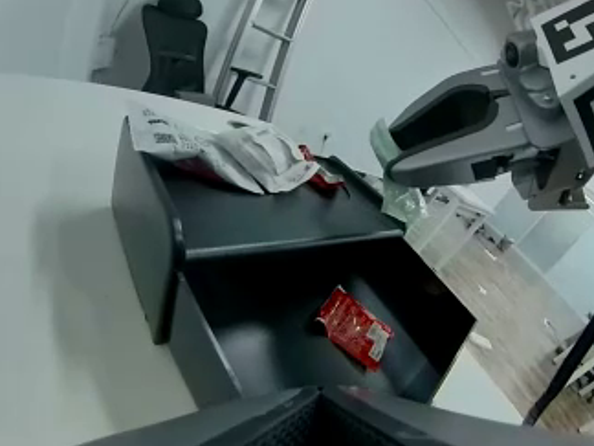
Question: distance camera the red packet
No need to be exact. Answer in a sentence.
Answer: From the lens, the red packet is about 23 cm away.

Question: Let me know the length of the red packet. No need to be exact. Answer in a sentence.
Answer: Based on the photo, the length of the red packet is estimated at 7 cm.

